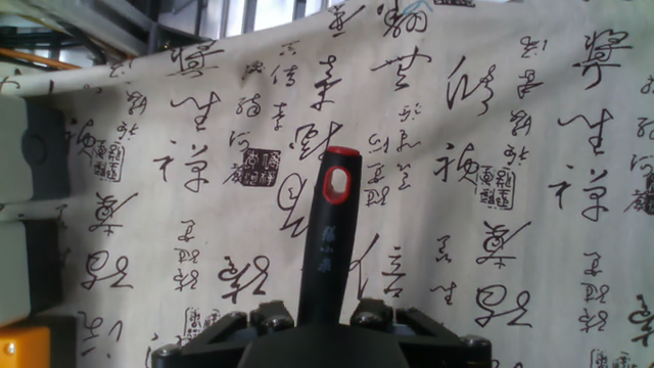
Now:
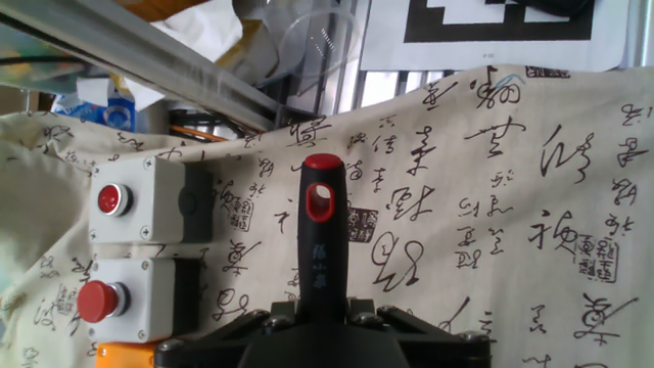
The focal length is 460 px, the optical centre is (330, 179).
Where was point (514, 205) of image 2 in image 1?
[422, 140]
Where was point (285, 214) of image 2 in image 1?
[168, 158]
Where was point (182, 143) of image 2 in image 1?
[16, 71]
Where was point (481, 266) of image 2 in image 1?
[389, 202]
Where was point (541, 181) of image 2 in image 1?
[447, 114]
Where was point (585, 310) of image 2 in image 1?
[485, 237]
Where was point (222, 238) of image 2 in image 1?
[84, 191]
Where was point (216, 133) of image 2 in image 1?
[63, 59]
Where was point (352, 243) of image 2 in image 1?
[253, 188]
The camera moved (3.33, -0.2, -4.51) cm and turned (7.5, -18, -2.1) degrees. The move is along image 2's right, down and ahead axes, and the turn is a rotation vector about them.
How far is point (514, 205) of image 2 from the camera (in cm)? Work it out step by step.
Same point in image 1: (422, 140)
Lens distortion: small
Without the rotation = (422, 140) rotated by (-7.5, 18, 2.1) degrees = (588, 206)
Parallax in x = 588 - 514 = 74 px
Pixels from centre = 588 - 330 = 258 px
Depth = (focal length * move right - pixels from centre * move ahead) / parallax = (460 * 3.33 - 258 * (-4.51)) / 74 = (1531.8 - (-1163.58)) / 74 = 2695.38 / 74 = 36.4 cm
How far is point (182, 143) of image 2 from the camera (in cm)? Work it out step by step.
Same point in image 1: (16, 71)
Lens distortion: small
Without the rotation = (16, 71) rotated by (-7.5, 18, 2.1) degrees = (202, 137)
Parallax in x = 202 - 182 = 20 px
Pixels from centre = 202 - 330 = -128 px
Depth = (focal length * move right - pixels from centre * move ahead) / parallax = (460 * 3.33 - (-128) * (-4.51)) / 20 = (1531.8 - 577.28) / 20 = 954.52 / 20 = 47.7 cm
